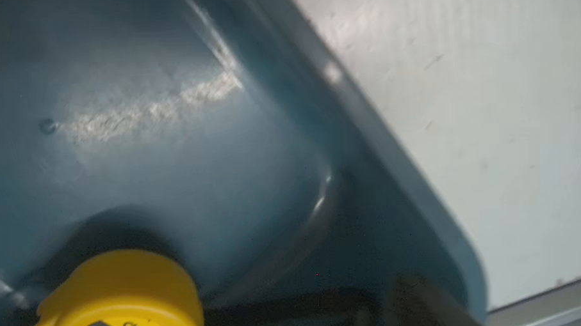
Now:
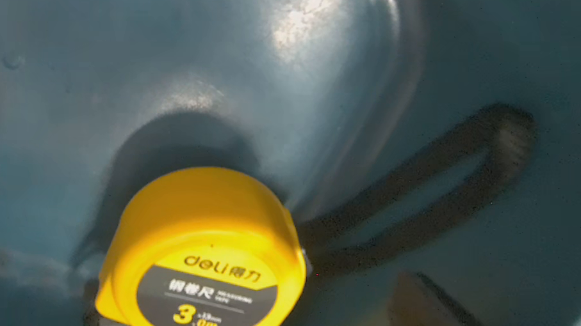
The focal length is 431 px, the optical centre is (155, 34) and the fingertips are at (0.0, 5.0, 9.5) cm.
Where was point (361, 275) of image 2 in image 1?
out of view
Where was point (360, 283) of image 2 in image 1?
out of view
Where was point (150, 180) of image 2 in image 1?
[109, 249]
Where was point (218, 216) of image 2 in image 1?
[157, 298]
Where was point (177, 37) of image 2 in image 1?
[165, 153]
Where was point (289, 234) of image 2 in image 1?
[200, 324]
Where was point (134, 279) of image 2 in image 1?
out of view
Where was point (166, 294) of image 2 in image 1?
out of view
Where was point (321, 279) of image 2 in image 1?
out of view
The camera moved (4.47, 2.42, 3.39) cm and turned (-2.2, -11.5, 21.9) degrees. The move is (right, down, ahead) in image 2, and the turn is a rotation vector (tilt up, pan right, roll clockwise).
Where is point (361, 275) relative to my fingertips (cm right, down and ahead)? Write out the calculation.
Same point in image 1: out of view, so can't triangulate
Depth by eye ≈ 12.7 cm
Right of the camera ≈ 6.0 cm
Down from the camera ≈ 6.6 cm
Offset = (right, down, depth) − fingertips = (6.0, 6.6, 12.7) − (0.0, 5.0, 9.5) = (6.0, 1.6, 3.2) cm
Between the fingers? no
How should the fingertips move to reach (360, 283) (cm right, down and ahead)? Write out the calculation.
Same point in image 1: out of view, so can't triangulate
Depth by eye ≈ 12.7 cm
Right of the camera ≈ 6.0 cm
Down from the camera ≈ 6.9 cm
Offset = (right, down, depth) − fingertips = (6.0, 6.9, 12.7) − (0.0, 5.0, 9.5) = (6.0, 1.9, 3.2) cm
Between the fingers? no
